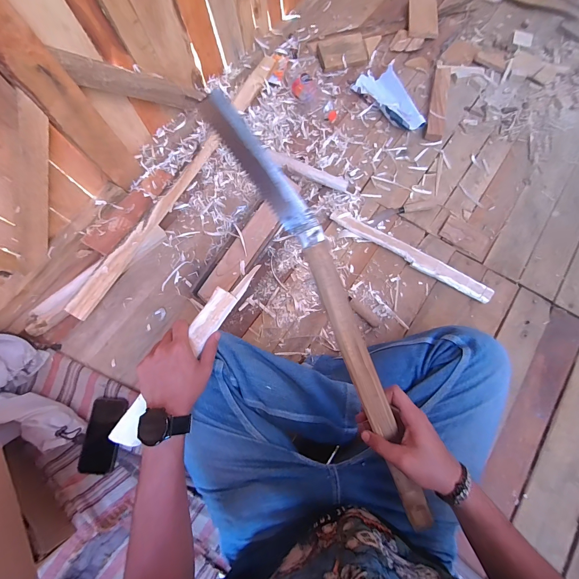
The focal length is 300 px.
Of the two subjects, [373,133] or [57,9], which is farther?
[373,133]

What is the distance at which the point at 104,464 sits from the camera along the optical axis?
2.064 ft

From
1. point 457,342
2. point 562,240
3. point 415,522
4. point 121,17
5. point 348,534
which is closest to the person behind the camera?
point 348,534

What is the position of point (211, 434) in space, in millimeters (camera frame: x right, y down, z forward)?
(-121, 224, 462)

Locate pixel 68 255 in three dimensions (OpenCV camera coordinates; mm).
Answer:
(-564, -86, 763)

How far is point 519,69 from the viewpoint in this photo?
3.103 feet

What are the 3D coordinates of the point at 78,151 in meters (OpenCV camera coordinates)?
(-0.491, -0.320, 0.697)

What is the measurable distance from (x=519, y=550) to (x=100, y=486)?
71.6cm

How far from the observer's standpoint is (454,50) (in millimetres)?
956

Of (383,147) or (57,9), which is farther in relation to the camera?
(383,147)

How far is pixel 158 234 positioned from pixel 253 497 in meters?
0.628

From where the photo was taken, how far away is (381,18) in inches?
41.44

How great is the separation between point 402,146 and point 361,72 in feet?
1.020

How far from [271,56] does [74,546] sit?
1374 mm

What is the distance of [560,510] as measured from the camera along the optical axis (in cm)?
61.3

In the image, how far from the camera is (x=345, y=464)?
50.3 centimetres

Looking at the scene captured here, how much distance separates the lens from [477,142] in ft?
2.924

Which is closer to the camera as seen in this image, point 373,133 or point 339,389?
point 339,389

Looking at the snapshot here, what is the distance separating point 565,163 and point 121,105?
47.97 inches

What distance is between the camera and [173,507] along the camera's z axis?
0.361 meters

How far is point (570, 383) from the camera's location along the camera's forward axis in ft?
2.255

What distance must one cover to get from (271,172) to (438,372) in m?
0.418

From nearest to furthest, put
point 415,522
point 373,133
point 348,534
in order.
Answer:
point 348,534 < point 415,522 < point 373,133
